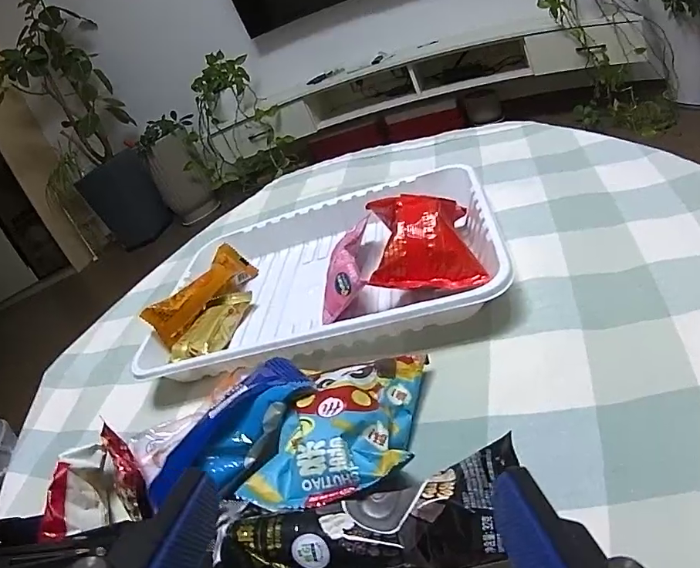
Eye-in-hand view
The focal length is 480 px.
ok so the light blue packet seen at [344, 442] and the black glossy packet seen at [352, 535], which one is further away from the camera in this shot The light blue packet.
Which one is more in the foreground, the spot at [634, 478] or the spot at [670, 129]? The spot at [634, 478].
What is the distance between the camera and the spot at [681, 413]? About 16.6 cm.
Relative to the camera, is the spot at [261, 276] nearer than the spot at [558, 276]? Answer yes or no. No.
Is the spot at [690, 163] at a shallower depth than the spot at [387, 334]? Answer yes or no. No.
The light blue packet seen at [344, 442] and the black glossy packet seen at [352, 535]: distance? About 4.8 cm.
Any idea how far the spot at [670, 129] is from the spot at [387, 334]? About 190.9 cm.
